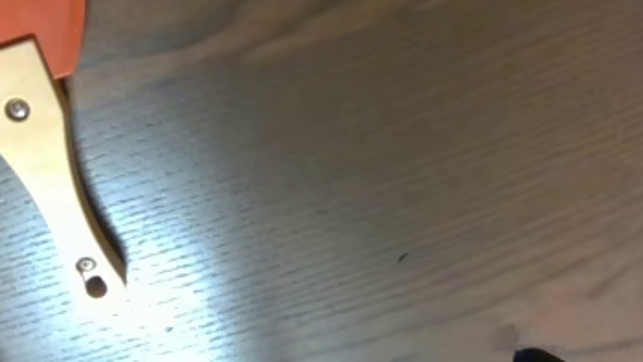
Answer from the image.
which is deeper the point at column 498, row 151 or the point at column 362, row 2
Answer: point at column 498, row 151
Compare the depth of the point at column 559, row 0 and the point at column 552, row 243; which is closer to the camera?
Answer: point at column 559, row 0
Estimate how far from the lens the point at column 346, row 274 is. Measure in centimeters. Leave out the unit.
Answer: 30.7
Along the viewing direction, how far away is the point at column 230, row 111? Measure in centimeters. Leave out the unit.
Answer: 26.0
Let me know the depth of the point at column 182, row 83. Measure in centimeters. Leave out the unit.
Answer: 24.9
